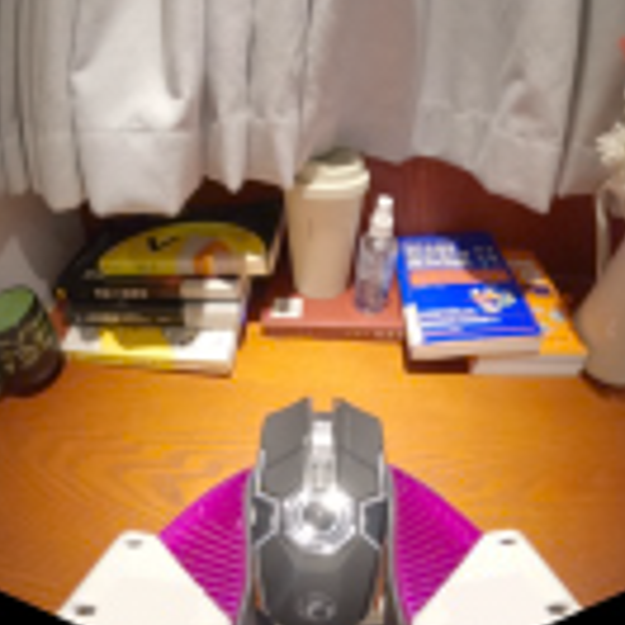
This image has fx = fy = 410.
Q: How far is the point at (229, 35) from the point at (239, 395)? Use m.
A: 0.33 m
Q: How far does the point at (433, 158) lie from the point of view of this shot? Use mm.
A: 506 mm
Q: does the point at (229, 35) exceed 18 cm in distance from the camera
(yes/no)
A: yes
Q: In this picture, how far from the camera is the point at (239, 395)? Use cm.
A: 42 cm
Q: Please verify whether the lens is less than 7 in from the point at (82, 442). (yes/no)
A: no
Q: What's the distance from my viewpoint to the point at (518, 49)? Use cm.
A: 29 cm
